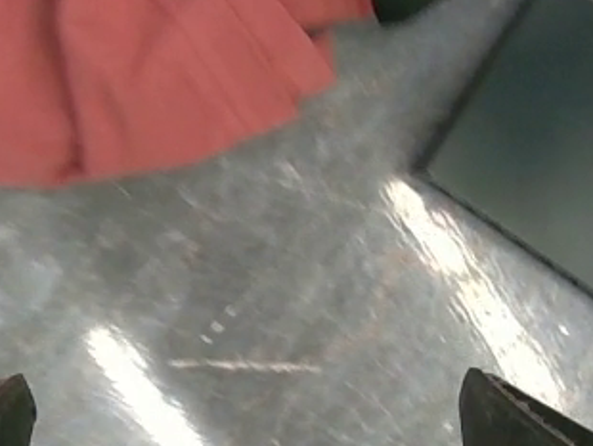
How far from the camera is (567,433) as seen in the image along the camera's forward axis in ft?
0.371

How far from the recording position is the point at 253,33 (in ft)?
1.000

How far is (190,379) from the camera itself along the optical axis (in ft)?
1.097

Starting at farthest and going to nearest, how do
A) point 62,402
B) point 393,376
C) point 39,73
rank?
point 393,376
point 62,402
point 39,73

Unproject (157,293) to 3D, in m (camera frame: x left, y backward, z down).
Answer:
(0.062, -0.332, 0.032)

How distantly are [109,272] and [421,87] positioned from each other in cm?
16.2

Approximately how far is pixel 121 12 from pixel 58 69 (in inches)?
1.36

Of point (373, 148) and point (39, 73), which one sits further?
point (373, 148)

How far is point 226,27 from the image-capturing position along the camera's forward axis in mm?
302

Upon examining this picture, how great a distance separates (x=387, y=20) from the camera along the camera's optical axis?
12.88 inches

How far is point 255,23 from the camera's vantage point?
30.5cm

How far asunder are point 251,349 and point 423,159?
116mm

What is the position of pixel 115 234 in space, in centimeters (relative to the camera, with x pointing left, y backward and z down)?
(8.0, -32.8, 0.5)

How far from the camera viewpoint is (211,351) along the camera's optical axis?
336 mm

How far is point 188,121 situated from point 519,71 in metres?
0.140

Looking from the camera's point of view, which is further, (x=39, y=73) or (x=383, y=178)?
(x=383, y=178)

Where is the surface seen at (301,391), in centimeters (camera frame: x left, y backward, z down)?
(-0.2, -34.2, 7.8)

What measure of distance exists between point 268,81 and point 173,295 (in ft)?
0.335

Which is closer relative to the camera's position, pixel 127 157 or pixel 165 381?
pixel 127 157

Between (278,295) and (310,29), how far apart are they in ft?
0.382

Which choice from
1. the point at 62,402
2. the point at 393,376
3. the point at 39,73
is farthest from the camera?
the point at 393,376

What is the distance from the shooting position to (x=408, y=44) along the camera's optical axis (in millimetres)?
345

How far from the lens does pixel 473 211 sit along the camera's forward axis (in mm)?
330
